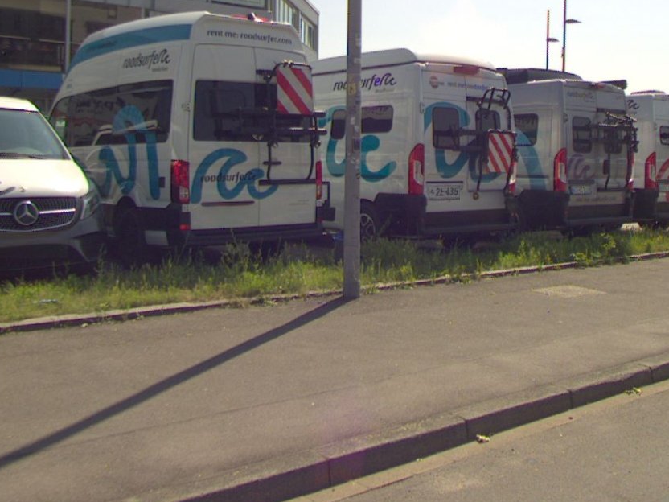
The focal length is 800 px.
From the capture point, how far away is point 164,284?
7.51m

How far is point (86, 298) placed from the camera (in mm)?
6588

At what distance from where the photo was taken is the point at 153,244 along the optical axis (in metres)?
9.08

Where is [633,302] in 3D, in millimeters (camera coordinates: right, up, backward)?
(3040, -503, -8150)

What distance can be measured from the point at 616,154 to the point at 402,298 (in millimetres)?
6204

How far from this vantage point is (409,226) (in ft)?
32.0

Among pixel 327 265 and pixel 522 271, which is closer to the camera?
pixel 327 265

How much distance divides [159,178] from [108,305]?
2.33 metres

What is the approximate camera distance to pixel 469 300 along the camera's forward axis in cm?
774

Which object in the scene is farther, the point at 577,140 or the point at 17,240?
the point at 577,140

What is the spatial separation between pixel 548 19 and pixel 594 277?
1575 inches

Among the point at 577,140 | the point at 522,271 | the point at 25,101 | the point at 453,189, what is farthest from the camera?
the point at 577,140

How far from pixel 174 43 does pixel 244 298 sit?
3.07 metres

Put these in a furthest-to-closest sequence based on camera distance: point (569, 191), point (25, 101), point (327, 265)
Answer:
point (569, 191), point (25, 101), point (327, 265)

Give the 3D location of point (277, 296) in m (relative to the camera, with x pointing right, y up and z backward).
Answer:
(-0.52, -0.39, -7.41)

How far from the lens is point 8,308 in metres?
6.26

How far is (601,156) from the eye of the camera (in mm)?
12026

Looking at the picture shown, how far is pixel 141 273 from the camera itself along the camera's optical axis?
7.65m

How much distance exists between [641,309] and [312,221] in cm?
368

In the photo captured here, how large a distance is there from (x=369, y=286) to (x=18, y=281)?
3.57m

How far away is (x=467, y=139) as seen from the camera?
1024cm

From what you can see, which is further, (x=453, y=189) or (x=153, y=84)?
(x=453, y=189)

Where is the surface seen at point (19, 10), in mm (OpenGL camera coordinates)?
(-13504, 9907, -33690)
